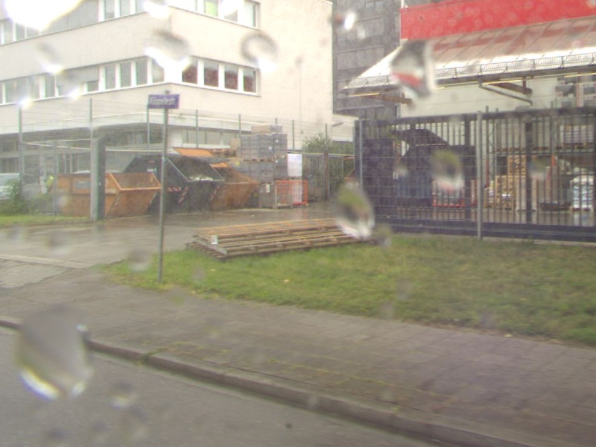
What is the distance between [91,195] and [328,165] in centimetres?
1331

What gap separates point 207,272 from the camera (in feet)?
32.0

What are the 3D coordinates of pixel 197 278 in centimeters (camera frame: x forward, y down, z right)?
(945, 75, -140)

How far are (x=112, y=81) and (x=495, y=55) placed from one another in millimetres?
21304

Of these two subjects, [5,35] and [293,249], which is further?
[5,35]

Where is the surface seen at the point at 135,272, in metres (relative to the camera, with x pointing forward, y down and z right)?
(10.26, 0.71, -2.45)

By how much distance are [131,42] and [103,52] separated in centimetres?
239

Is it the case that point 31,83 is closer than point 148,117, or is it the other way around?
point 148,117

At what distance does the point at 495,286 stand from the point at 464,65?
21.0 m

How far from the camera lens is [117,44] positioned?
3446 centimetres

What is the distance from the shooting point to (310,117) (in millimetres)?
39383

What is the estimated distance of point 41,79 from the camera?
135 feet

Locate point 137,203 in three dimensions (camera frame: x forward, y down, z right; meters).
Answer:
(22.50, -0.70, -5.36)

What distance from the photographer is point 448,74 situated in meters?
22.2

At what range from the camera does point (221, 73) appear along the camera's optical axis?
3426cm

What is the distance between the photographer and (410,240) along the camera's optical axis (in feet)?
39.3

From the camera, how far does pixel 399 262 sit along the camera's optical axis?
9882 mm

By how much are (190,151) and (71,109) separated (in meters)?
13.6

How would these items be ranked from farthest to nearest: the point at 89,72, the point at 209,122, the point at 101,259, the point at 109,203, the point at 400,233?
the point at 89,72 > the point at 209,122 > the point at 109,203 > the point at 400,233 > the point at 101,259

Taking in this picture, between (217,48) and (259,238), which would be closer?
(259,238)

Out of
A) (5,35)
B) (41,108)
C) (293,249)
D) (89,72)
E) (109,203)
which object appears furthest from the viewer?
(5,35)

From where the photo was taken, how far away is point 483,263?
30.6ft

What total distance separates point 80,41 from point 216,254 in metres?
29.9
